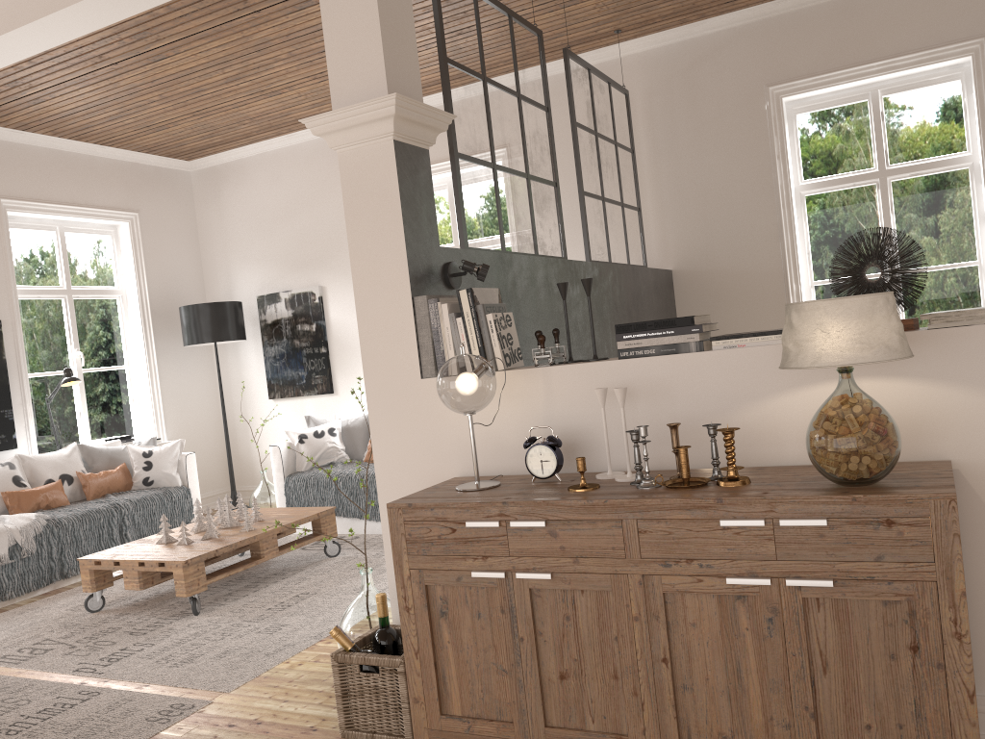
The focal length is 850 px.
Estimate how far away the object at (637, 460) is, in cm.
229.3
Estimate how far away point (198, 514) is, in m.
4.79
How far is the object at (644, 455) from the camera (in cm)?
223.3
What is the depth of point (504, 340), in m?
2.77
